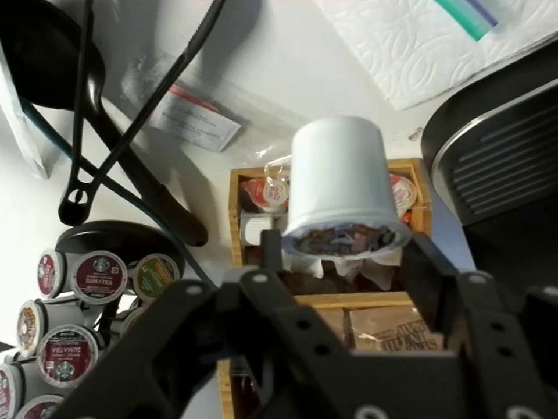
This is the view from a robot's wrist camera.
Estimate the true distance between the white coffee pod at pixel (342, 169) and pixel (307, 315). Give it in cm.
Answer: 7 centimeters
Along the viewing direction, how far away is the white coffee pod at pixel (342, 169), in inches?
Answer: 6 inches
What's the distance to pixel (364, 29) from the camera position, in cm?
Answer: 29 centimeters
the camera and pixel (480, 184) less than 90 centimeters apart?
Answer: Yes
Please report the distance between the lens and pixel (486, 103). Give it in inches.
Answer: 12 inches
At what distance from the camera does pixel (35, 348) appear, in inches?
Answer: 14 inches
